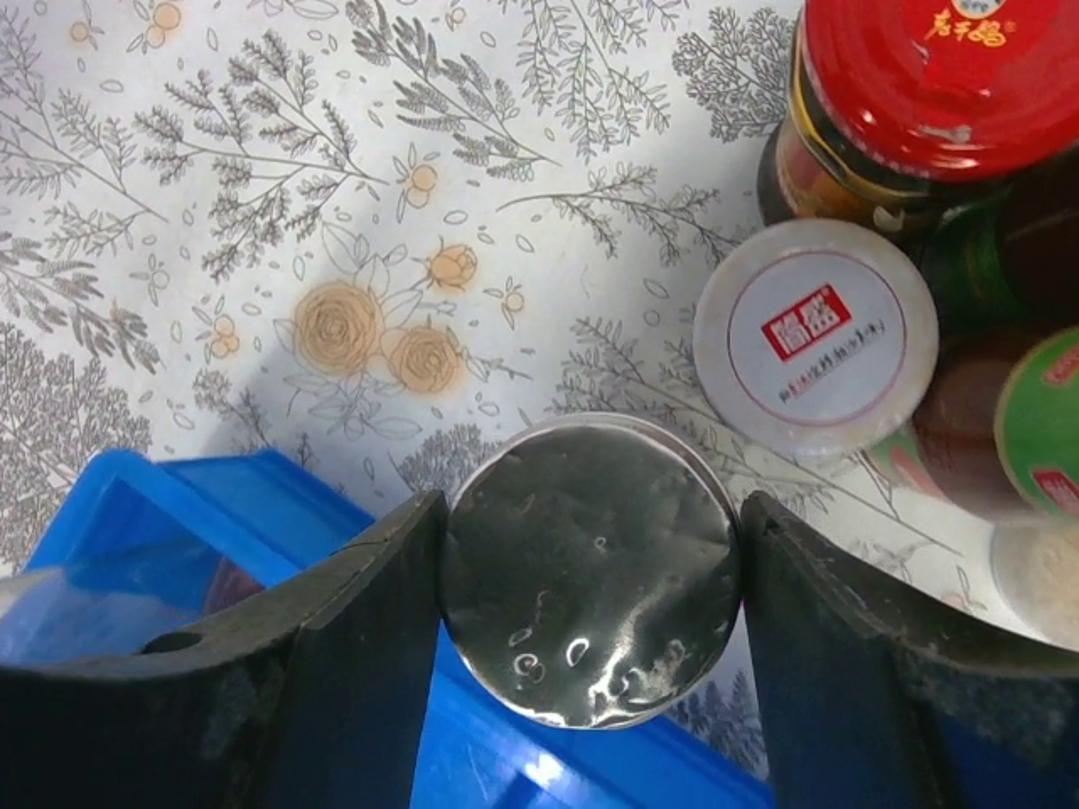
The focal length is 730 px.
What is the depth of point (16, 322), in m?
0.324
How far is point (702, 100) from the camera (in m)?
0.283
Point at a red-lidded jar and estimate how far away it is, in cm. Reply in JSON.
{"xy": [955, 76], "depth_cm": 14.1}
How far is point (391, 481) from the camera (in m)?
0.301
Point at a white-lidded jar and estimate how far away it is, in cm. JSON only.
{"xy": [816, 337], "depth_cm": 18.5}
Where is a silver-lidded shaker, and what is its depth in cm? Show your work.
Position in the image: (590, 570)
Endpoints: (590, 412), (590, 728)
Apparent span = 728 - 412 = 316 px
True span ≈ 5.8 cm
Distance from the camera = focal length · true span / apparent span = 730 · 5.8 / 316 = 13.4 cm
